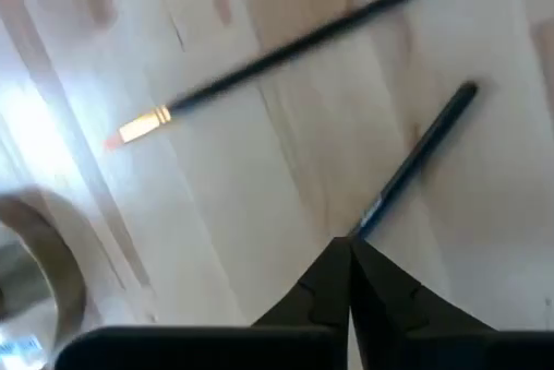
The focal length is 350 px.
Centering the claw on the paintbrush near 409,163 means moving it one inch right and one inch up.
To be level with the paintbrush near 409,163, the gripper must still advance one inch.
